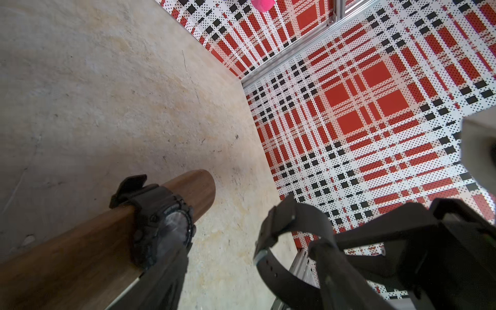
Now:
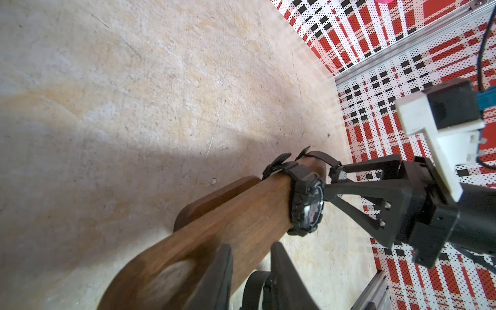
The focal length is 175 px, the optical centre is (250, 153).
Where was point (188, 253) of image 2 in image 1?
moved
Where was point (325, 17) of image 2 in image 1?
[218, 20]
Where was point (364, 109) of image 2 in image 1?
[270, 108]
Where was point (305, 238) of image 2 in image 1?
[212, 255]
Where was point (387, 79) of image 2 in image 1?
[283, 81]
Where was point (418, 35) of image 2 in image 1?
[299, 43]
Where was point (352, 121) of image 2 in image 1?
[262, 120]
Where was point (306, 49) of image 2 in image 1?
[204, 52]
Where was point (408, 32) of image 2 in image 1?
[291, 40]
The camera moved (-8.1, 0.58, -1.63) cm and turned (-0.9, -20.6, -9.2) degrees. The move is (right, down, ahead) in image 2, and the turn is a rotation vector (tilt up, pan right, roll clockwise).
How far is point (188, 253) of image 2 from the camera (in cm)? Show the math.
Match in image 1: it moved, so can't triangulate
Depth: about 8.5 cm
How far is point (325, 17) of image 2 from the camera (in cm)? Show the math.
Match in image 1: (218, 20)
Lens distortion: small, but non-square pixels can throw off triangulation
Depth: about 57.4 cm
